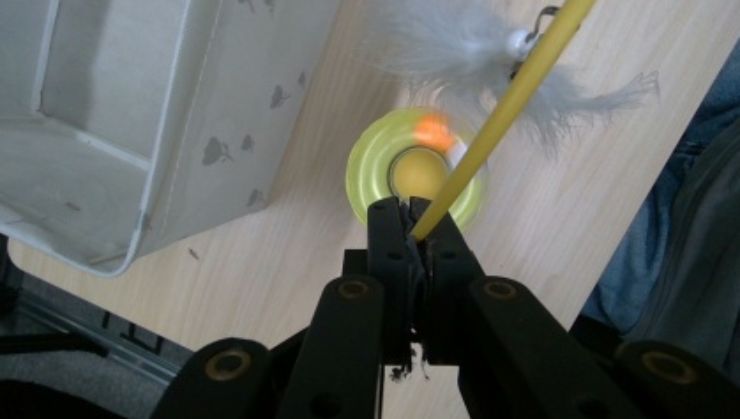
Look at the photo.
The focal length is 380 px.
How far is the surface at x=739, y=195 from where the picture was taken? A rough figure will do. About 32 cm
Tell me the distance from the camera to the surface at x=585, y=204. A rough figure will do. About 34 cm
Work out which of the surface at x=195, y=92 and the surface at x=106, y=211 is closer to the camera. The surface at x=195, y=92
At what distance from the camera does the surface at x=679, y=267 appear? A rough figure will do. About 36 cm
